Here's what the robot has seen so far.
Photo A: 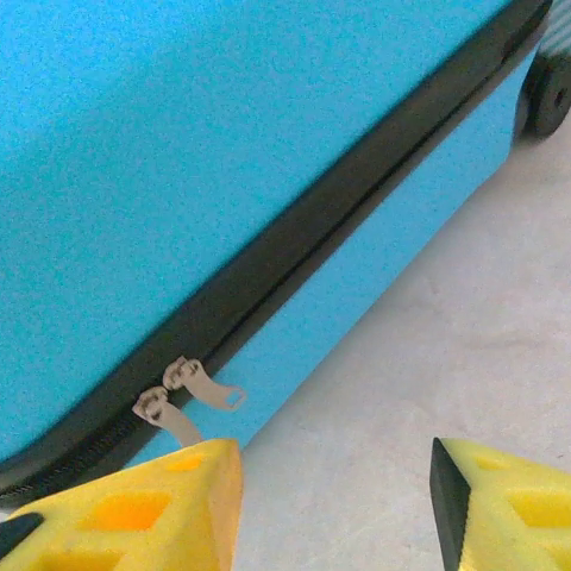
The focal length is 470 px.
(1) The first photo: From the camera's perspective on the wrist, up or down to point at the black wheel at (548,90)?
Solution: Up.
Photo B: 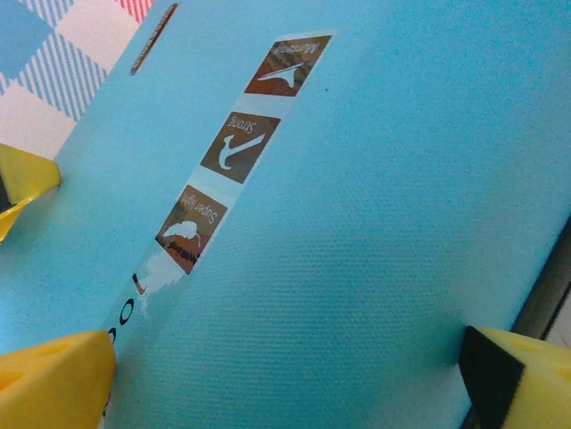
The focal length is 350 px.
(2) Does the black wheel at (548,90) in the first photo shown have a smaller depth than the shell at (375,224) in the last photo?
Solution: No.
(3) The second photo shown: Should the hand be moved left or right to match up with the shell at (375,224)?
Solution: Right.
